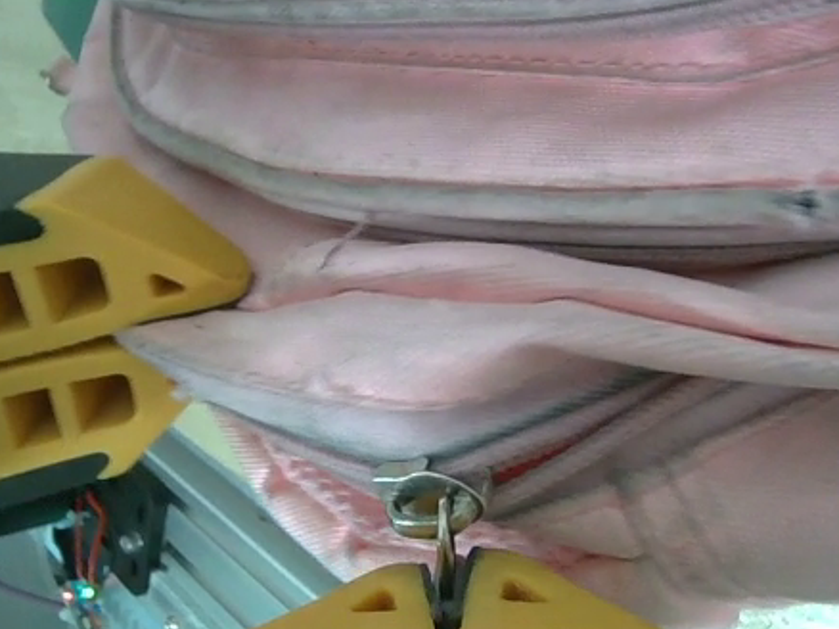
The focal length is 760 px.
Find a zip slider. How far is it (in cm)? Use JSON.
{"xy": [412, 491], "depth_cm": 9.1}
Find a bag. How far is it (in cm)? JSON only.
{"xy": [638, 192], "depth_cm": 9.3}
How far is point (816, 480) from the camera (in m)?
0.088
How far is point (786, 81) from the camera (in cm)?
8.5
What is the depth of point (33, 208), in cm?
11.8
